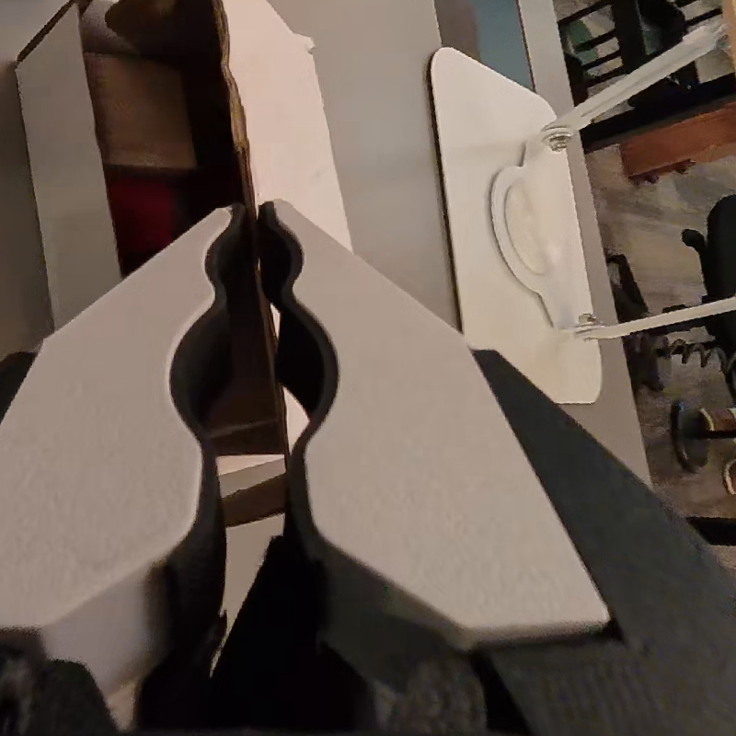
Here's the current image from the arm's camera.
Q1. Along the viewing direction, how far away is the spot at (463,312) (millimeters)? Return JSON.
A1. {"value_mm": 433}

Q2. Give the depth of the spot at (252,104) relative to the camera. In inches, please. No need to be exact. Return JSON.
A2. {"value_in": 6}

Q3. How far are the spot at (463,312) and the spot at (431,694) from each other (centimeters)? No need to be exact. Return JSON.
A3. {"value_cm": 38}

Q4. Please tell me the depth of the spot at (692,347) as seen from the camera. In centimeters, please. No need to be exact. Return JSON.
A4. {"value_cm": 157}

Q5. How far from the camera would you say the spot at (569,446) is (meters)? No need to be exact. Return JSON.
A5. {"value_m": 0.09}

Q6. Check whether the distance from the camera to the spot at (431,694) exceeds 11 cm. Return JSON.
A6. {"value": false}

